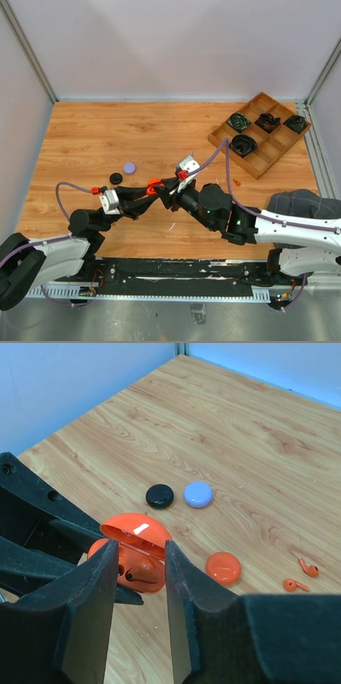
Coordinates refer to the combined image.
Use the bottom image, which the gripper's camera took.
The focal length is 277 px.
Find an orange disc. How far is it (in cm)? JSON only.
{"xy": [222, 566], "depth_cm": 38.6}
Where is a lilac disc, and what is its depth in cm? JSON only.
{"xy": [197, 494], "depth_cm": 46.7}
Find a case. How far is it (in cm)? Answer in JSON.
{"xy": [140, 556], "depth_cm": 16.0}
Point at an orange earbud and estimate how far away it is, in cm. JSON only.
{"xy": [143, 572], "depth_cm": 15.7}
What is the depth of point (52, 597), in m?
0.075
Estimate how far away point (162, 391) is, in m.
0.698
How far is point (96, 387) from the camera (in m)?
0.704
